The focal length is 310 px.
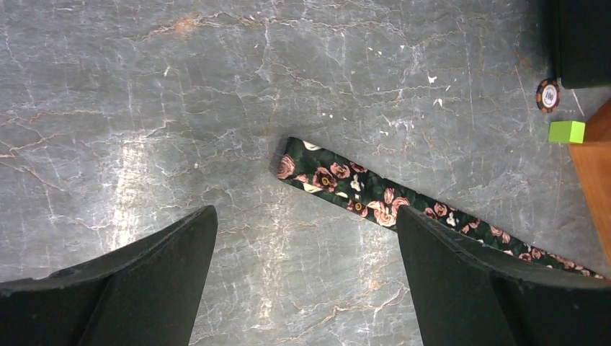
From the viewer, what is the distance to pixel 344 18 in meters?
0.273

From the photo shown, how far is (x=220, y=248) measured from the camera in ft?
0.837

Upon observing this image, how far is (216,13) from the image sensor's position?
236 mm

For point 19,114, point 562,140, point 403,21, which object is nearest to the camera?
point 19,114

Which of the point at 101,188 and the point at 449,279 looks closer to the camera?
the point at 449,279

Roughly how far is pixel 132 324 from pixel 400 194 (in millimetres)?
260

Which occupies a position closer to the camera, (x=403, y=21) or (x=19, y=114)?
(x=19, y=114)

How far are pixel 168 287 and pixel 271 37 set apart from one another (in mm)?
214

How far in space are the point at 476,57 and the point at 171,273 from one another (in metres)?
0.357

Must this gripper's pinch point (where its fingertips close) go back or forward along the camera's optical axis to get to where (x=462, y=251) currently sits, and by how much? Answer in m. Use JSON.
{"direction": "back", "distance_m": 0.061}

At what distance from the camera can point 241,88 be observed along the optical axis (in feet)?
0.813

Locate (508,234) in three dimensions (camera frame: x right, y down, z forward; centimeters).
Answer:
(23.2, 7.1, 36.3)

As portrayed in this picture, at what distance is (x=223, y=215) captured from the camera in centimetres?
25.3

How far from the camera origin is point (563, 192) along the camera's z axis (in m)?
0.407

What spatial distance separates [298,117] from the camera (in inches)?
10.52

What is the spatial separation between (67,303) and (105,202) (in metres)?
0.195

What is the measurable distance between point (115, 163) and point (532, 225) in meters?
0.461

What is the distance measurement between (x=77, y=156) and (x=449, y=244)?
0.782ft

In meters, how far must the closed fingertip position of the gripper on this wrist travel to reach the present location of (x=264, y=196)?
0.120

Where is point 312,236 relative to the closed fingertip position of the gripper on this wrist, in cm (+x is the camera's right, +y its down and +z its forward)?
(0.4, 3.8, 13.4)

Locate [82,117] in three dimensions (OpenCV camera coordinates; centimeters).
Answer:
(-15.7, -3.9, 21.2)

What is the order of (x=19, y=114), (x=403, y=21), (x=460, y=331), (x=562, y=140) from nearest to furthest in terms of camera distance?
1. (x=460, y=331)
2. (x=19, y=114)
3. (x=403, y=21)
4. (x=562, y=140)

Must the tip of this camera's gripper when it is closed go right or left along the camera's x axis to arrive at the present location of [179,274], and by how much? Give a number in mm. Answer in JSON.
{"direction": "left", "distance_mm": 42}

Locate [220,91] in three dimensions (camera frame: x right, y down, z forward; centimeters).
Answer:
(-7.0, -6.5, 24.3)

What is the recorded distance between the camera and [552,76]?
375mm

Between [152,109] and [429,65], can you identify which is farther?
[429,65]

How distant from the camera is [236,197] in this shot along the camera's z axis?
256 millimetres
